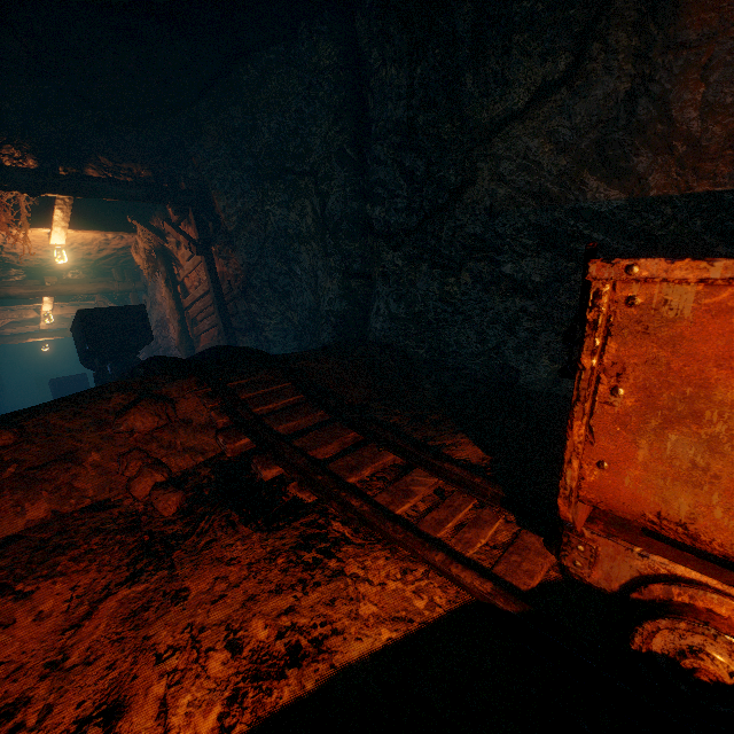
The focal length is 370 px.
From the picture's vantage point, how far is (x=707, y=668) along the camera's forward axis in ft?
3.44

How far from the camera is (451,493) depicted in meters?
2.38

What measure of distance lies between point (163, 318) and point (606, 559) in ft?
44.3

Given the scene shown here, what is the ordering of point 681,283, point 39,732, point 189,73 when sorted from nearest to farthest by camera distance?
point 681,283, point 39,732, point 189,73

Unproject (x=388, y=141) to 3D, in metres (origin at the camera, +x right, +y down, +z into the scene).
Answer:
(0.27, -2.83, 4.61)

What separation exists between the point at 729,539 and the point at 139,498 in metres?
2.75

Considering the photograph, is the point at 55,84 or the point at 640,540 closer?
the point at 640,540

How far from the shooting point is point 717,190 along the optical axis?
9.20ft

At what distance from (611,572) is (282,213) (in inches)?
261

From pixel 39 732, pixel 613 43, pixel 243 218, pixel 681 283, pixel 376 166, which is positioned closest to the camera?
pixel 681 283

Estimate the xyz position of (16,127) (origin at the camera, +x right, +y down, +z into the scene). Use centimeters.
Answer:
(-541, -369, 566)

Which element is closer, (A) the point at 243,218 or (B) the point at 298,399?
(B) the point at 298,399

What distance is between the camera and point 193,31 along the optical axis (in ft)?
16.1

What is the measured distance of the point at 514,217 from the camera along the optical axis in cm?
396

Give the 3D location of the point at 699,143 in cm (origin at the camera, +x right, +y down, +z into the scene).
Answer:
(250, -168, 277)

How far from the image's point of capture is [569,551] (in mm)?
1388

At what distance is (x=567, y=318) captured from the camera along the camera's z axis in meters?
3.93

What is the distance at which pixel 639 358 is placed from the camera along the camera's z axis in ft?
3.02

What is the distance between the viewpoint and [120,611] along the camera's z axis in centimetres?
156

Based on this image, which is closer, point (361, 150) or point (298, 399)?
point (298, 399)

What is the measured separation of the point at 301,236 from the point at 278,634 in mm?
5905

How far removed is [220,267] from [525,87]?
712 centimetres

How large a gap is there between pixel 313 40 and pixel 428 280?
12.5 ft
